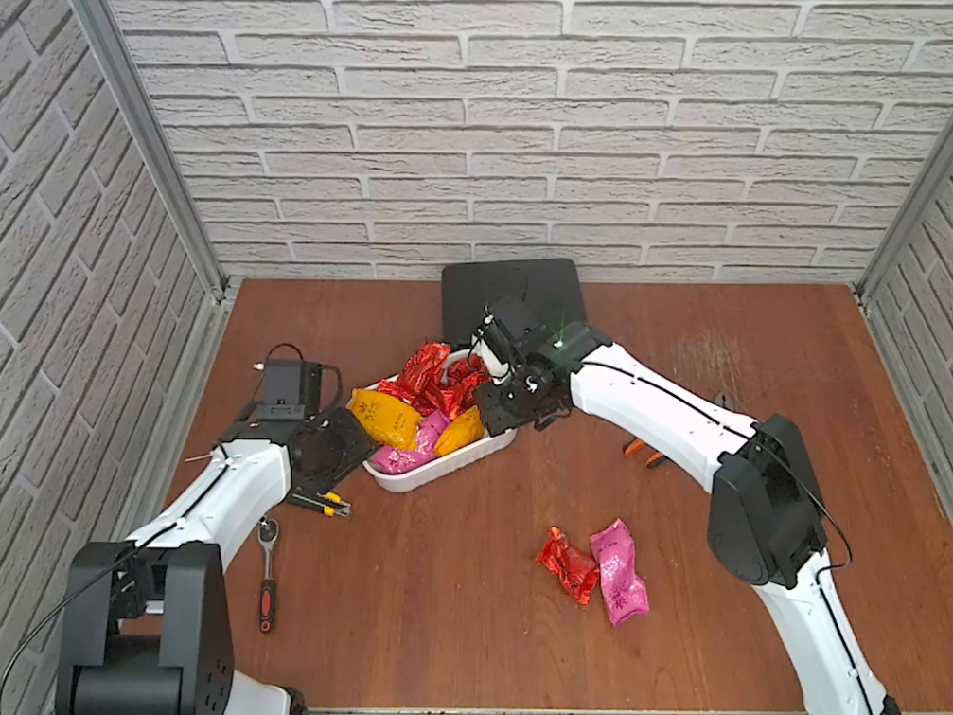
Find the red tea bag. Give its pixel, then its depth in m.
(573, 566), 0.871 m
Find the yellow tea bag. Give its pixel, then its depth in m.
(466, 429), 0.972 m
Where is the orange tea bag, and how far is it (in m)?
(396, 425), 0.953 m
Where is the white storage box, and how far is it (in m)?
(396, 480), 0.941 m
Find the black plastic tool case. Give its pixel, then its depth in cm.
(552, 289), 120.6 cm
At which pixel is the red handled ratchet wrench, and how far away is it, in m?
(268, 530), 0.919 m
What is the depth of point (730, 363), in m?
1.12
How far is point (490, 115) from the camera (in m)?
1.02
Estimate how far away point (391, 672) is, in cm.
82.4
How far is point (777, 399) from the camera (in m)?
1.08
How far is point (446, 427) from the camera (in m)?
0.99
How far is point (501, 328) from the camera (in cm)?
75.5
